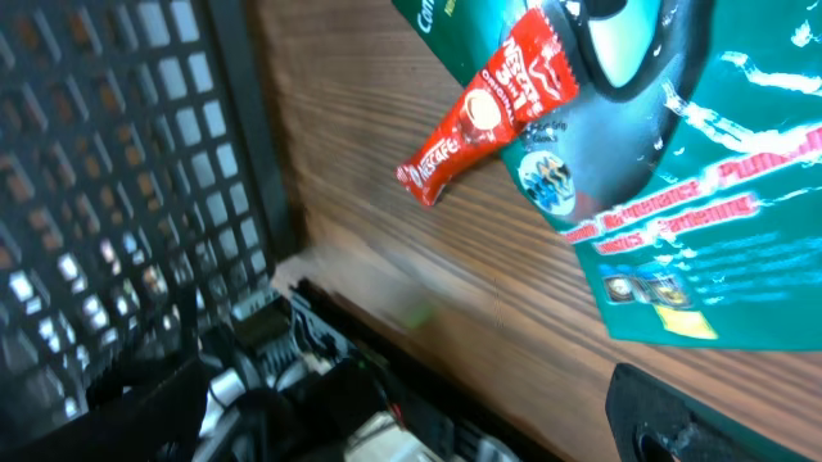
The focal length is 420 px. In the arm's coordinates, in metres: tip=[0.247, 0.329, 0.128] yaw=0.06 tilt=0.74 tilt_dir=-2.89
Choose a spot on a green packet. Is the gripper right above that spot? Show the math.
Green packet: at (665, 171)
Where the gripper would land: (595, 208)
Error right in the picture ≈ 0.022 m
Error up in the picture ≈ 0.027 m
Picture right, in the arm's axes = (cos(yaw), sin(yaw)) = (cos(0.06), sin(0.06)) = (0.998, 0.060)
Picture up, in the arm's axes = (-sin(yaw), cos(yaw)) = (-0.060, 0.998)
Move = error right × picture right + error up × picture up = 0.022 × (0.998, 0.060) + 0.027 × (-0.060, 0.998) = (0.020, 0.028) m
Goal = tip + move = (0.247, 0.329) + (0.020, 0.028) = (0.267, 0.357) m
Distance to move = √(0.020² + 0.028²) = 0.034 m
Lined up (within 0.02 m)? 0.034 ≥ 0.02, so no
